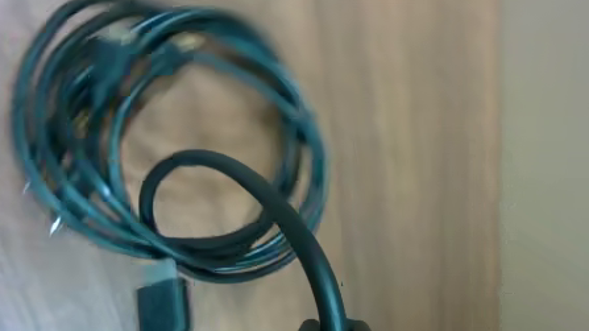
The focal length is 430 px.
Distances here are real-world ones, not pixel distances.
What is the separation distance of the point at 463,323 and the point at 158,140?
412mm

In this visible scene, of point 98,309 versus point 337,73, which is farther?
point 337,73

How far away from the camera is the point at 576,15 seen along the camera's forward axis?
1.197 ft

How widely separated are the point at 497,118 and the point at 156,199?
1.203 ft

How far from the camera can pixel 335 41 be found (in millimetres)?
314

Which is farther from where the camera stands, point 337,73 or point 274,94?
point 337,73

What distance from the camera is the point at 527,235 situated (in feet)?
1.533

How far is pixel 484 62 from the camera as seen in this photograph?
0.421m

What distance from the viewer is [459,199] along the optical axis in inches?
17.15

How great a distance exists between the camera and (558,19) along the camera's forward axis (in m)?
0.378

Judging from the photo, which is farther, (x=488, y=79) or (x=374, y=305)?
(x=488, y=79)

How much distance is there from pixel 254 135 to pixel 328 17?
10.1 centimetres

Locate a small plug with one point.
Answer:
(164, 315)

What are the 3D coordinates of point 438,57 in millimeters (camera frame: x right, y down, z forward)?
(131, -98, 381)

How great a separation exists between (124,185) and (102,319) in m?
0.083

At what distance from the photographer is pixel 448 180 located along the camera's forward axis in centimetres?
41.9

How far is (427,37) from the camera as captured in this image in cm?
36.9

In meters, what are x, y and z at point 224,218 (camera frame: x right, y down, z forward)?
(-0.045, 0.035, 0.287)
